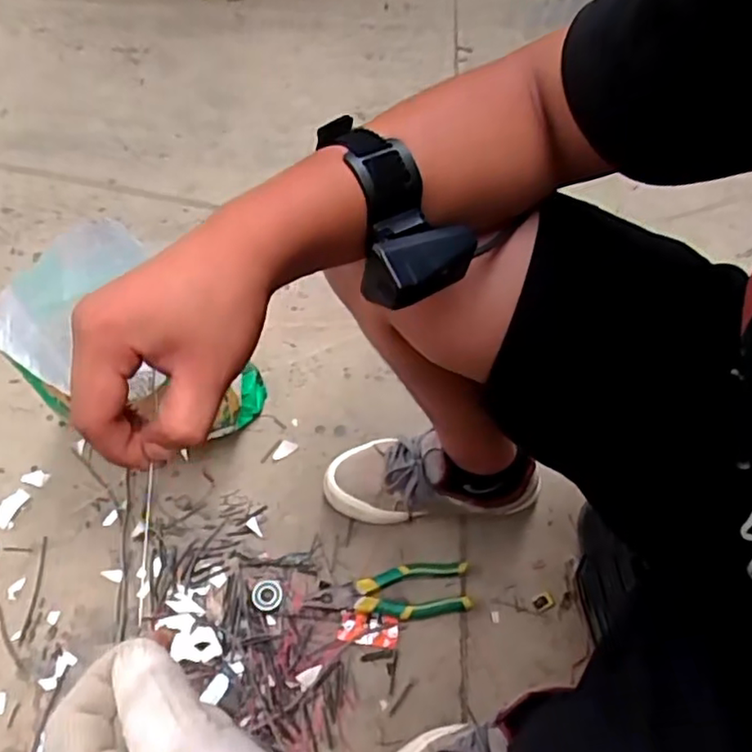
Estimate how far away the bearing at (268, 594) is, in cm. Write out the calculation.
Edge pixels: (266, 579), (266, 613)
Actual size across the view ≈ 4.1 cm
Apparent size = 613 - 579 = 34 px
Focal length ≈ 640 px
Distance from the camera = focal length · actual size / apparent size = 640 · 4.1 / 34 = 77.2 cm
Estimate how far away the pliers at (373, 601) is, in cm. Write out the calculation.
Edge pixels: (312, 597), (464, 575)
Actual size across the view ≈ 18.5 cm
Apparent size = √((464 - 312)² + (597 - 575)²) = 154 px
Distance from the camera = focal length · actual size / apparent size = 640 · 18.5 / 154 = 76.9 cm
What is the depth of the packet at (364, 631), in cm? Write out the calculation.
Edge pixels: (340, 625), (399, 636)
Actual size across the view ≈ 7.1 cm
Apparent size = √((399 - 340)² + (636 - 625)²) = 60 px
Distance from the camera = focal length · actual size / apparent size = 640 · 7.1 / 60 = 75.7 cm
